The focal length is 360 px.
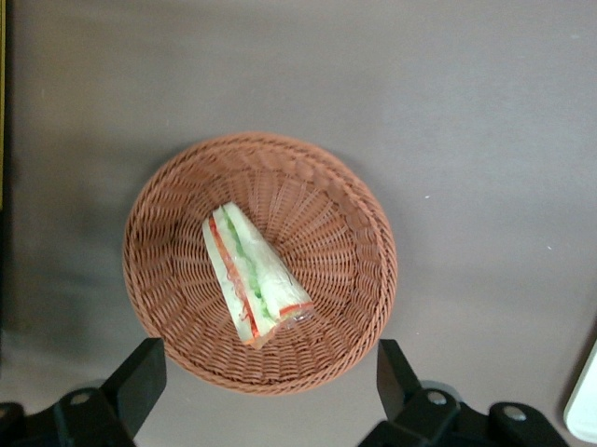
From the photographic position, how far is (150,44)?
38.5 centimetres

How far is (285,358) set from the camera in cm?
43.3

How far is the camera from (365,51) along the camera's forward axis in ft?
1.22

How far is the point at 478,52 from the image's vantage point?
36.3 centimetres

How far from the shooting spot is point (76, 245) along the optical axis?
1.467 ft

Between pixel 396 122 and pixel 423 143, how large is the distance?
0.04 m

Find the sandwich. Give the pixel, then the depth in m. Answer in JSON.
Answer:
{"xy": [255, 279], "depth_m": 0.335}

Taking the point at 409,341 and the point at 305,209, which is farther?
the point at 409,341

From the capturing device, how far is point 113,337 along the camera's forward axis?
0.47 meters

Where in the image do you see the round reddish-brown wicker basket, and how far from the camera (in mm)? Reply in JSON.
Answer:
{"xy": [354, 234], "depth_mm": 400}

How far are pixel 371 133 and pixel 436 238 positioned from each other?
0.460 ft

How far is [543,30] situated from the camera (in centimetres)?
35.5

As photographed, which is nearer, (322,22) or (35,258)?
(322,22)

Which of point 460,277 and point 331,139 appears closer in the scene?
point 331,139

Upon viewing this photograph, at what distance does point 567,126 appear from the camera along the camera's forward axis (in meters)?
0.37

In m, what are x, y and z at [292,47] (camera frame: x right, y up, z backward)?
(-0.009, 0.189, -0.375)

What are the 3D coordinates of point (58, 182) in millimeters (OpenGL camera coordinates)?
(-290, 54, -430)

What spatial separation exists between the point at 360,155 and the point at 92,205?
322 millimetres

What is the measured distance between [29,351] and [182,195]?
1.078 feet

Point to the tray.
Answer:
(584,400)
